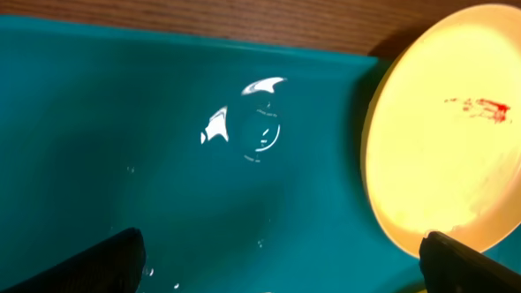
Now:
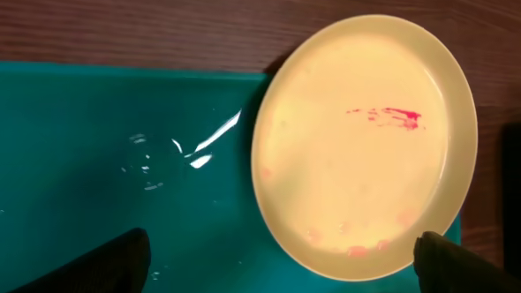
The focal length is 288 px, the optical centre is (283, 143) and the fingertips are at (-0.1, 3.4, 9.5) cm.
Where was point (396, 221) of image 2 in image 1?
[469, 209]
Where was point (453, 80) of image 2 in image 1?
out of view
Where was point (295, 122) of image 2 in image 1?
[398, 106]
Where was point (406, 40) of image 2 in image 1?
[514, 32]
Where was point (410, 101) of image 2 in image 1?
[503, 94]
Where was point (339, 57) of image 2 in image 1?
[448, 46]
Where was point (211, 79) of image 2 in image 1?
[327, 60]
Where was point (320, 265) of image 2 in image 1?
[405, 243]
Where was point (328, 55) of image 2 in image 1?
[439, 43]
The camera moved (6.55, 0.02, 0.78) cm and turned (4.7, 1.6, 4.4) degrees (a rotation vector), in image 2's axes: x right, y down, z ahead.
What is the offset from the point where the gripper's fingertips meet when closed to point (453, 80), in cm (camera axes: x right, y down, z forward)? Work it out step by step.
Match in image 1: out of view, so can't triangulate
Depth ≈ 22.0 cm
Right of the camera = (x - centre x) · depth / focal length = (453 - 283) · 22.0 / 288 = 13.0 cm
Down from the camera = (y - centre y) · depth / focal length = (80 - 143) · 22.0 / 288 = -4.8 cm
From the fingertips = (right, down, depth) - fingertips = (13.0, -4.8, 22.0) - (-0.1, 3.4, 9.5) = (13.1, -8.2, 12.5) cm
Between the fingers? no
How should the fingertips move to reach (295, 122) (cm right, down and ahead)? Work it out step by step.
Match in image 1: (398, 106)
Lens distortion: small
Corrected for the turn = (398, 106) rotated by (-4.7, -1.6, -4.4) degrees = (386, 122)
Shift in x = 386 - 295 = 91 px
Pixels from centre = 386 - 283 = 103 px
Depth = (focal length · move right - pixels from centre · move ahead) / shift = (288 · 6.55 - 103 · 0.78) / 91 = (1886.4 - 80.34) / 91 = 1806.06 / 91 = 19.8 cm
Right of the camera = (x - centre x) · depth / focal length = (295 - 283) · 19.8 / 288 = 0.8 cm
Down from the camera = (y - centre y) · depth / focal length = (122 - 143) · 19.8 / 288 = -1.4 cm
From the fingertips = (right, down, depth) - fingertips = (0.8, -1.4, 19.8) - (-0.1, 3.4, 9.5) = (0.9, -4.8, 10.3) cm
Between the fingers? no
